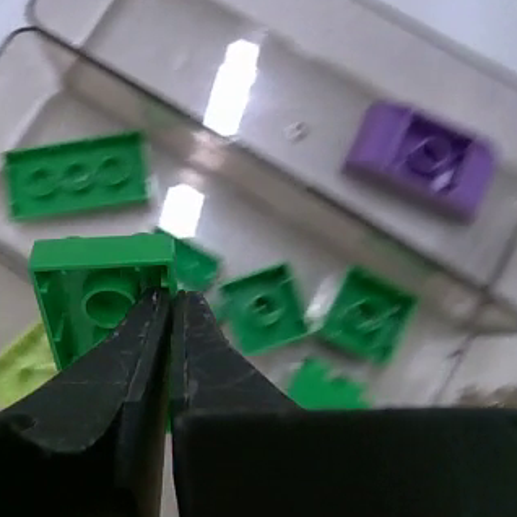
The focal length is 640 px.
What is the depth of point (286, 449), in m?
0.032
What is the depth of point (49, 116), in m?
0.300
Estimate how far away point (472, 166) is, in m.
0.268
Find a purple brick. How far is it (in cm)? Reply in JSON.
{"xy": [405, 148], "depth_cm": 27.4}
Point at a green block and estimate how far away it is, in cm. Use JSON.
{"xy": [98, 173], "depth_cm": 28.0}
